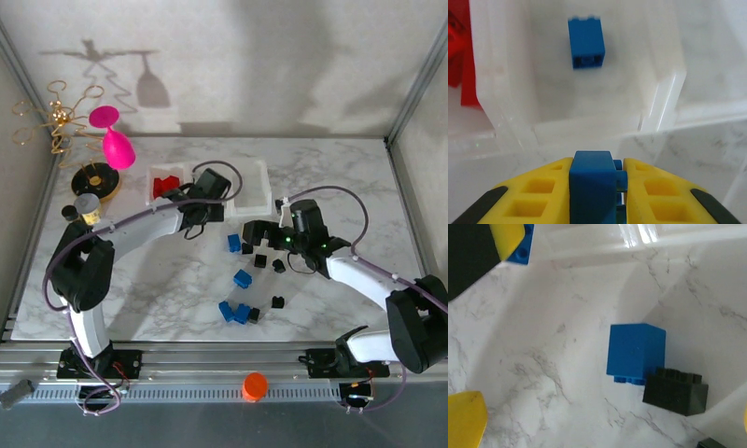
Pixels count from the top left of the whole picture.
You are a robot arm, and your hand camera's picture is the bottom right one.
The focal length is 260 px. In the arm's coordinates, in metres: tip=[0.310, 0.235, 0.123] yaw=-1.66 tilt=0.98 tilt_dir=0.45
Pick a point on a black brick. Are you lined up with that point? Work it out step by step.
Black brick: pixel (675, 390)
Spot straight below the gripper: (714, 406)
Error right in the picture ≈ -0.012 m
Error up in the picture ≈ 0.009 m
Picture right, in the arm's axes = (cos(yaw), sin(yaw)) = (cos(-1.66), sin(-1.66)) = (-0.089, -0.996)
Picture up, in the arm's axes = (-sin(yaw), cos(yaw)) = (0.996, -0.089)
Move = error right × picture right + error up × picture up = -0.012 × (-0.089, -0.996) + 0.009 × (0.996, -0.089) = (0.010, 0.011) m
Target = tip + move = (0.310, 0.235) + (0.010, 0.011) = (0.320, 0.246) m
Length of the move = √(0.010² + 0.011²) = 0.015 m
Lined up (within 0.02 m)? 0.015 < 0.02, so yes
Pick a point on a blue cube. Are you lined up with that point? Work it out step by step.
Blue cube: pixel (635, 350)
Spot straight below the gripper: (714, 406)
Error right in the picture ≈ -0.039 m
Error up in the picture ≈ 0.037 m
Picture right, in the arm's axes = (cos(yaw), sin(yaw)) = (cos(-1.66), sin(-1.66)) = (-0.089, -0.996)
Picture up, in the arm's axes = (-sin(yaw), cos(yaw)) = (0.996, -0.089)
Move = error right × picture right + error up × picture up = -0.039 × (-0.089, -0.996) + 0.037 × (0.996, -0.089) = (0.040, 0.036) m
Target = tip + move = (0.310, 0.235) + (0.040, 0.036) = (0.350, 0.271) m
Length of the move = √(0.040² + 0.036²) = 0.054 m
Lined up (within 0.02 m)? 0.054 ≥ 0.02, so no
